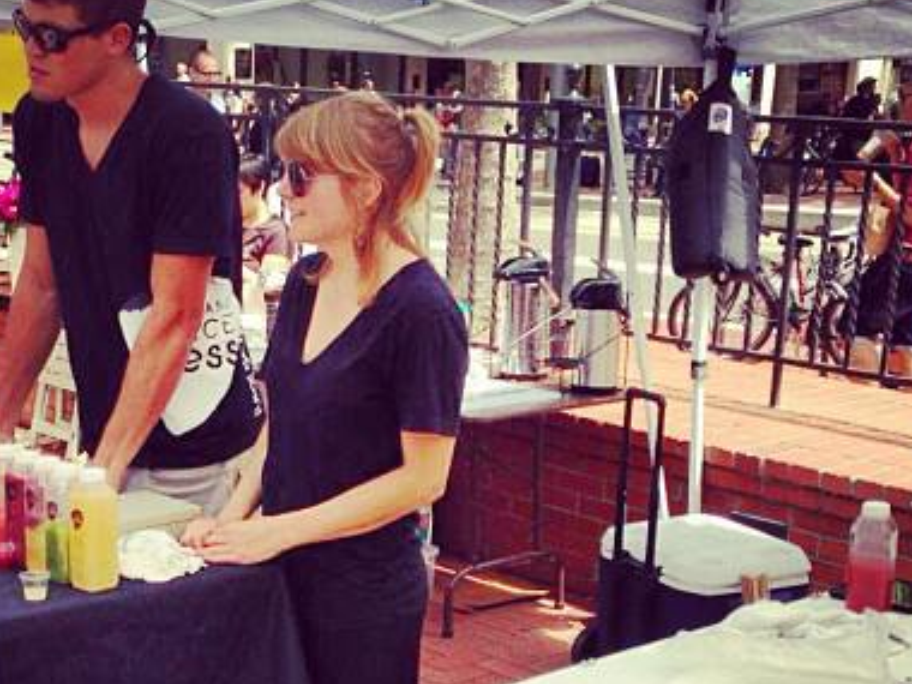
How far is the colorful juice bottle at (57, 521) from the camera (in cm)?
319.1
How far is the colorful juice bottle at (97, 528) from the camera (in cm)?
312.1
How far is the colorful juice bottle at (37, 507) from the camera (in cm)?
328.5
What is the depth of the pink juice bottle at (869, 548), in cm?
304.5
